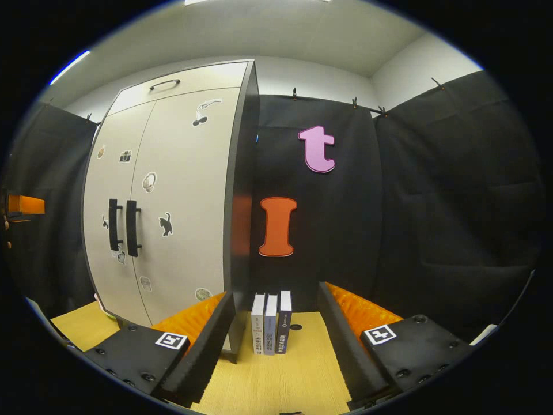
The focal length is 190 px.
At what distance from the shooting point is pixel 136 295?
1.189ft

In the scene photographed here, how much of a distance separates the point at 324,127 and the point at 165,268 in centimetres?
108.1

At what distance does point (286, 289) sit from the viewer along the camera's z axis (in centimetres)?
87.2

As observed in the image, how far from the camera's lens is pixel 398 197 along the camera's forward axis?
34.08 inches

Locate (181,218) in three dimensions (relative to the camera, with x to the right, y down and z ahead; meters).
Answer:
(-0.212, 0.026, 0.369)

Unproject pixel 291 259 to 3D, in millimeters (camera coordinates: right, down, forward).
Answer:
(75, 296, 885)

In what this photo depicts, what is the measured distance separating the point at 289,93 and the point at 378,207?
103.1cm

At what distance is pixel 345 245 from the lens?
0.913 metres

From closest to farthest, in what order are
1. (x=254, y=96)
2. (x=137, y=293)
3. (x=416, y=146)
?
(x=137, y=293)
(x=254, y=96)
(x=416, y=146)

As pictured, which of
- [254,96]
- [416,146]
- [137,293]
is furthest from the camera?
[416,146]

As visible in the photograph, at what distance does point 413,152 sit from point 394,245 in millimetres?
599

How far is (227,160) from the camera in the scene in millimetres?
381

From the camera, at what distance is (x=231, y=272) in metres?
0.384

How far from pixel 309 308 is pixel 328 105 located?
1415 mm

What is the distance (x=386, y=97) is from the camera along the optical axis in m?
1.054

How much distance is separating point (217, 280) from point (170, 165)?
0.324 m

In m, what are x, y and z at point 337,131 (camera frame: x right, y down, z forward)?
(0.365, -0.513, 0.968)

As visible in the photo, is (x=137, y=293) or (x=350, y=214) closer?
(x=137, y=293)

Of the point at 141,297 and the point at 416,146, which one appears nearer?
the point at 141,297

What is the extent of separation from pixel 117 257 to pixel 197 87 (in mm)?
600

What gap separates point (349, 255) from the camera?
912 millimetres

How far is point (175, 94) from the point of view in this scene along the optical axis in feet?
1.232

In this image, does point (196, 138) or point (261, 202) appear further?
point (261, 202)
